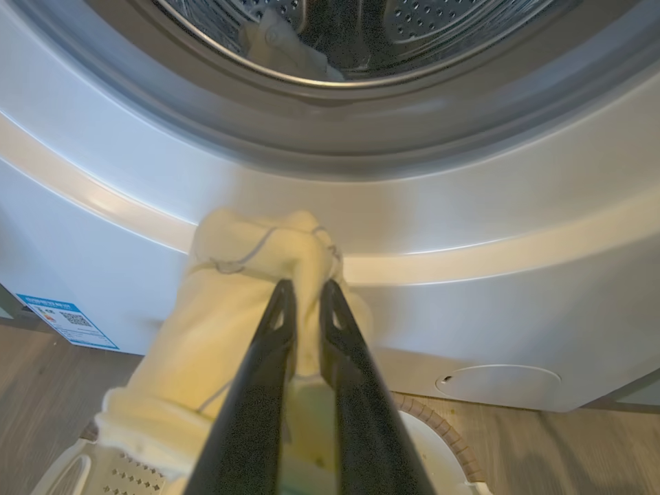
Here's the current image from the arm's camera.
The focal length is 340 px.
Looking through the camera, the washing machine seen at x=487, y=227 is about 203mm away.
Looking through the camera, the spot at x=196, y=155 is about 188mm away.
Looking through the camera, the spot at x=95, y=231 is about 223mm away.
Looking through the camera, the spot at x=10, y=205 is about 212mm away.
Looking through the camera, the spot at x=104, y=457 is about 256mm away.
